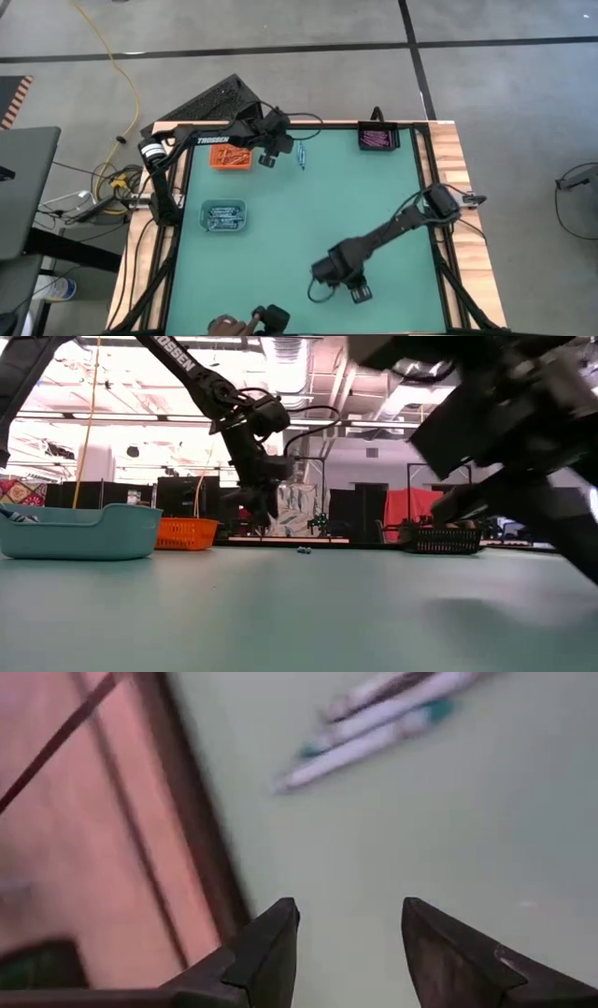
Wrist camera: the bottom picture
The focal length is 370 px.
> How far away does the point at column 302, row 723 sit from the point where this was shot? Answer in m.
0.172 m
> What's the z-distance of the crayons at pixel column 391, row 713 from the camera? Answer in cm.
14.3 cm
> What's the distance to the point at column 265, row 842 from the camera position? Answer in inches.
7.7 in
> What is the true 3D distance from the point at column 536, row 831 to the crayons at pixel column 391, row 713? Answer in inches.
2.7 in
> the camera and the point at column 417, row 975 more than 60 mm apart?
yes
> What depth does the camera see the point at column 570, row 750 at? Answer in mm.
120 mm
